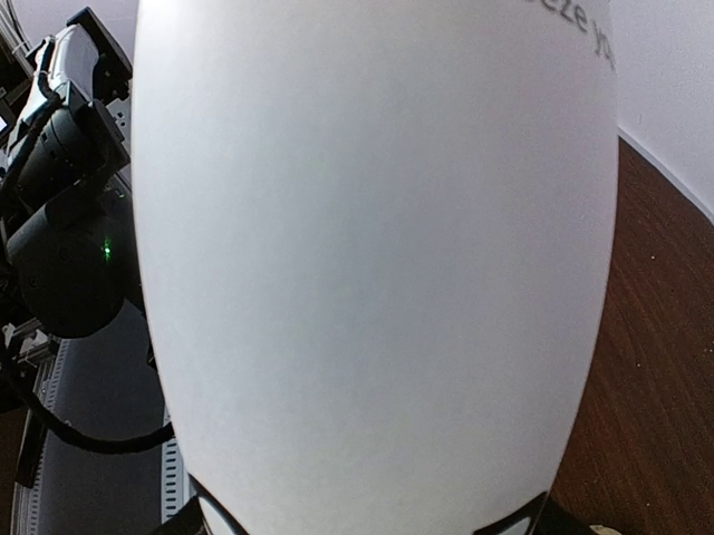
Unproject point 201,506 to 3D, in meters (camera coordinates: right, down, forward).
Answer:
(-0.032, 0.048, 0.059)

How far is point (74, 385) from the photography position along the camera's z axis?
55.1cm

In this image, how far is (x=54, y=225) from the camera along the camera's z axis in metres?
0.15

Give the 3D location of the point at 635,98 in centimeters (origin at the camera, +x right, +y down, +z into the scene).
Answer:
(47.0, -28.7, 49.2)

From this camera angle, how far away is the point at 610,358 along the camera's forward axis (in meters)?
0.34

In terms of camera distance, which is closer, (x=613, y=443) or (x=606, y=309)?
(x=613, y=443)

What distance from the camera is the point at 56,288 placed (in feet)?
0.50

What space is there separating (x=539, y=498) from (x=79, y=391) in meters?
0.76

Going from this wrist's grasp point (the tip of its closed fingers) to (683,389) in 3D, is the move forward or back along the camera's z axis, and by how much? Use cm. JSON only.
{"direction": "forward", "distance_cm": 19.3}

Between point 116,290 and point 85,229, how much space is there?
0.04 m

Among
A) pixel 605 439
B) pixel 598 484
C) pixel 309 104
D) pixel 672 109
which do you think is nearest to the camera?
pixel 309 104

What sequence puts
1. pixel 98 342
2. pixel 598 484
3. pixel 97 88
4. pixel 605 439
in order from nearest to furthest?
pixel 598 484 → pixel 605 439 → pixel 97 88 → pixel 98 342

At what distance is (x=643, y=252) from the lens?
39.8cm

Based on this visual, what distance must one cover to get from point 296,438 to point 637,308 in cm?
45.5

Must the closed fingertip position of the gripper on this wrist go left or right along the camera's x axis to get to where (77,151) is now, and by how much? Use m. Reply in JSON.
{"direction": "left", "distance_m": 0.181}

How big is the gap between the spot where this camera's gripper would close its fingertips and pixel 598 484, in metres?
0.32

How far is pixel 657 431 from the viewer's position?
10.71 inches

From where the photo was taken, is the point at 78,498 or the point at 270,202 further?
the point at 78,498

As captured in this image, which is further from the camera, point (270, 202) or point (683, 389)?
point (683, 389)

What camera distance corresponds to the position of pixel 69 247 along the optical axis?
0.498 feet

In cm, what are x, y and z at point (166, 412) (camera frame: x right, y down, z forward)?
(-27.8, 21.0, 46.0)

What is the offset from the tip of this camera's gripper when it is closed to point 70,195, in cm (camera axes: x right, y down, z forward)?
(-16.6, -9.3, 7.5)

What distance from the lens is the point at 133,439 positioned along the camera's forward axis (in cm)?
44.4

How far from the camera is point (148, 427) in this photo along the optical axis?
45.2 cm

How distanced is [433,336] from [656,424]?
0.40 meters

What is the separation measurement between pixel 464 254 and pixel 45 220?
199mm

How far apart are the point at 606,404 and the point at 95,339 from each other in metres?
0.83
